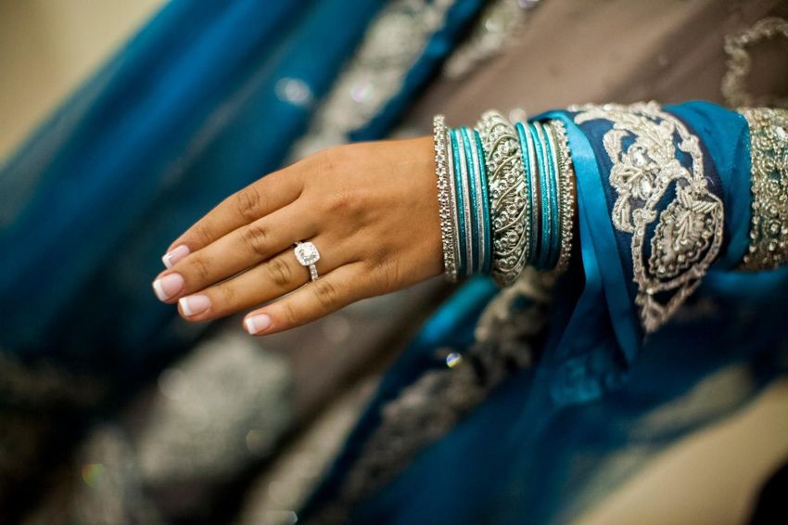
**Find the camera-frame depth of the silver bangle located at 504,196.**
About 266 mm.

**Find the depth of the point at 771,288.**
About 365 mm.

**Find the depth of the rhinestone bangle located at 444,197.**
About 265 mm.

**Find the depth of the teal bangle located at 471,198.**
About 265 mm.

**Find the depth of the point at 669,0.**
About 340 mm.

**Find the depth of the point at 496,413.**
About 384 mm.

